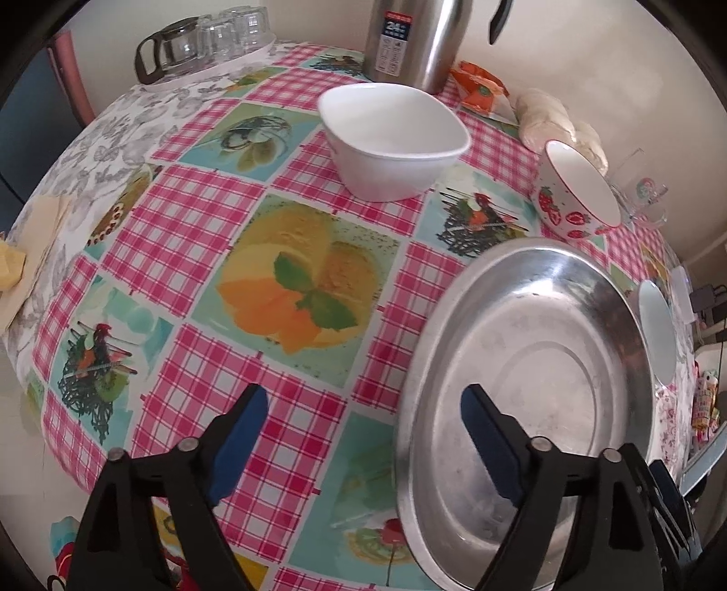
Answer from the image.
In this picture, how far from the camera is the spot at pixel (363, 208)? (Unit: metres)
0.213 metres
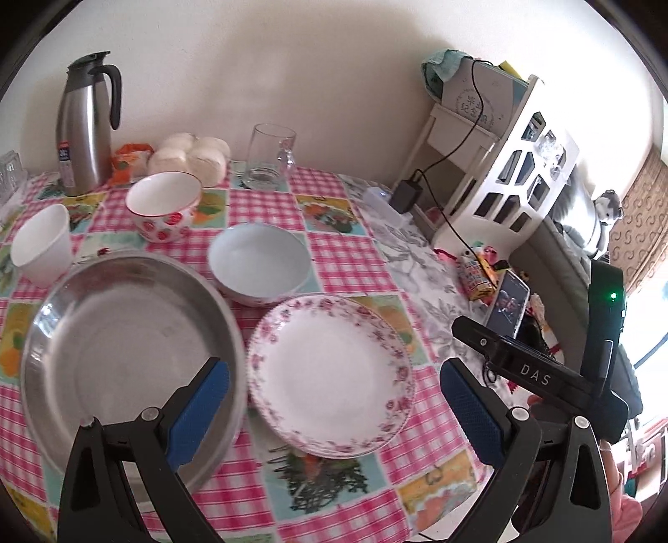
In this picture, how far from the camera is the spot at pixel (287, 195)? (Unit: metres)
0.473 metres
